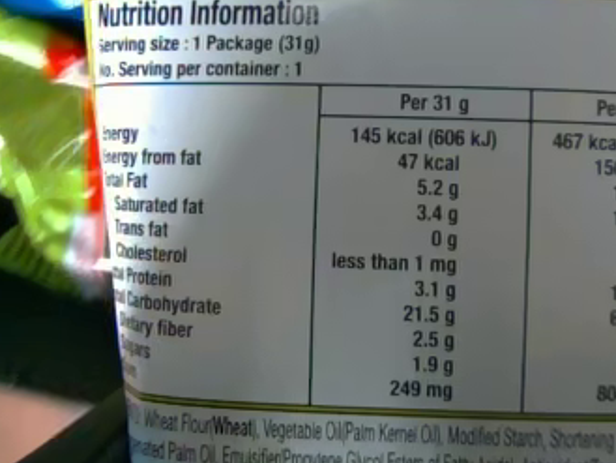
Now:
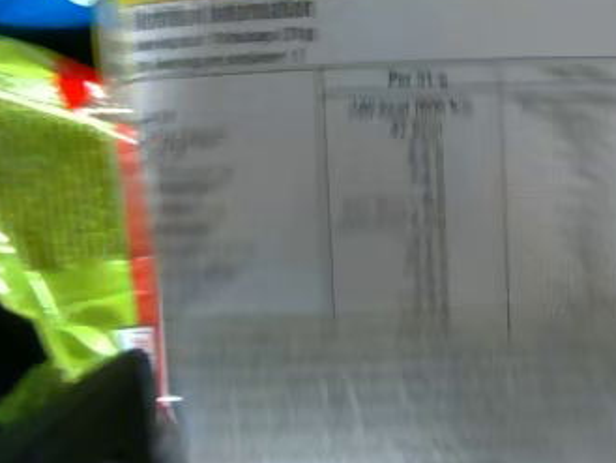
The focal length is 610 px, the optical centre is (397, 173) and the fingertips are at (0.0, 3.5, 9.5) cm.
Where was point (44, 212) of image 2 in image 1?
[32, 132]
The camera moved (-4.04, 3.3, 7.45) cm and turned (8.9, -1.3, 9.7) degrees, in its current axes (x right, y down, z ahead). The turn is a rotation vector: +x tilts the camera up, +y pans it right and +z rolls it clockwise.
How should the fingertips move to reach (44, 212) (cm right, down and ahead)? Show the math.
Match in image 1: (32, 132)
Lens distortion: small
Without the rotation = (32, 132) rotated by (-8.9, 1.3, -9.7) degrees = (54, 287)
Disparity in y = 287 - 212 = 75 px
Pixels from centre = 287 - 173 = 114 px
Depth = (focal length * move down - pixels from centre * move ahead) / disparity = (610 * 3.3 - 114 * 7.45) / 75 = (2013 - 849.3) / 75 = 1163.7 / 75 = 15.5 cm
Right of the camera = (x - centre x) * depth / focal length = (44 - 397) * 15.5 / 610 = -9.0 cm
Down from the camera = (y - centre y) * depth / focal length = (212 - 173) * 15.5 / 610 = 1.0 cm
From the fingertips = (right, down, depth) - fingertips = (-9.0, 1.0, 15.5) - (0.0, 3.5, 9.5) = (-9.0, -2.5, 6.0) cm
Between the fingers? no
